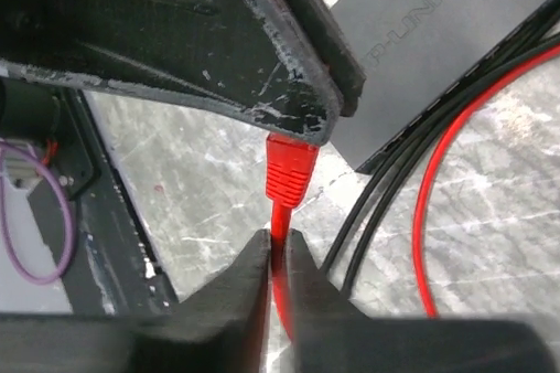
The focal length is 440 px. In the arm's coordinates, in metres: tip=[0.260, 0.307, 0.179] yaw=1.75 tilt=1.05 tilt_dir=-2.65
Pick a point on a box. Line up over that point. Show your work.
Box: pixel (440, 23)
Going straight down, the gripper lands at: (401, 234)
Gap right in the image: about 0.034 m
Gap up in the image: about 0.128 m
Image right, in the arm's axes = (cos(yaw), sin(yaw)) = (cos(1.75), sin(1.75)) = (-0.178, 0.984)
Image up, in the arm's axes = (-sin(yaw), cos(yaw)) = (-0.984, -0.178)
Move = gap right * image right + gap up * image up = 0.034 * (-0.178, 0.984) + 0.128 * (-0.984, -0.178) = (-0.132, 0.011) m
Goal = tip + move = (0.260, 0.307) + (-0.132, 0.011) = (0.128, 0.318) m
Distance to move = sqrt((-0.132)^2 + 0.011^2) = 0.132 m
Lined up before the move (within 0.02 m)? 0.132 >= 0.02, so no
